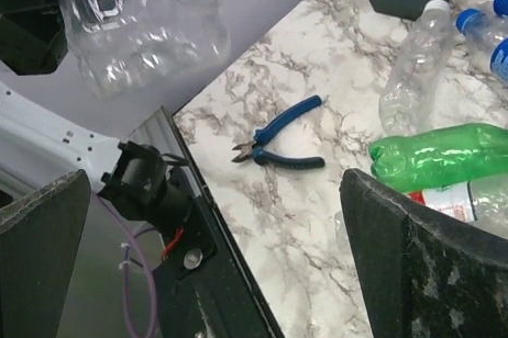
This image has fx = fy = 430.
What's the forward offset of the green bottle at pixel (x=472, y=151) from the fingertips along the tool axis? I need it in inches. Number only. 5.8
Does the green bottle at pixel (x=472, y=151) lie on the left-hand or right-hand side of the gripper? right
